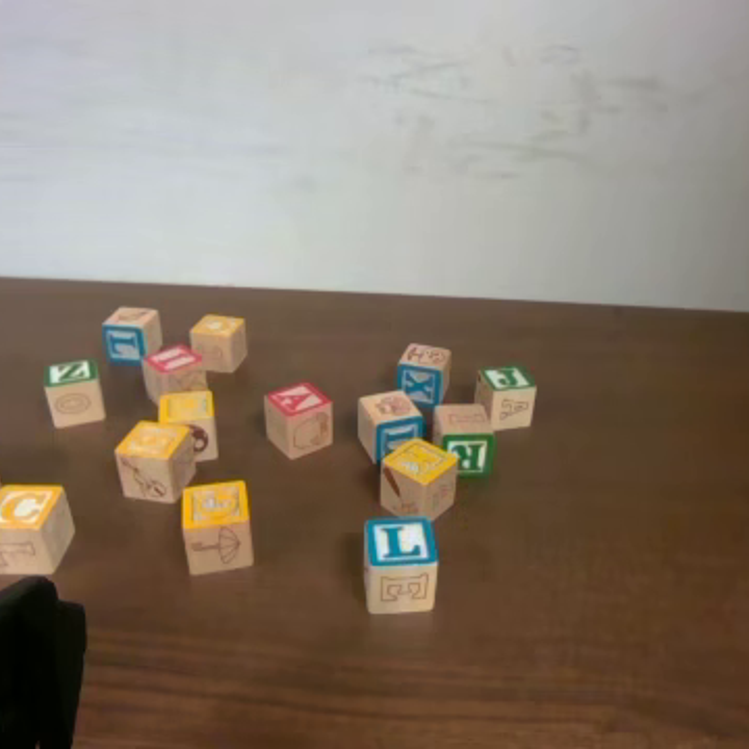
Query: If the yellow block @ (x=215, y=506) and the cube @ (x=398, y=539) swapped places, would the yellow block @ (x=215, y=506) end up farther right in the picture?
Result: yes
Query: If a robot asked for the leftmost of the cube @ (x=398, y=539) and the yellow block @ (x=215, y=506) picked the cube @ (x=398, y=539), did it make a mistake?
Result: yes
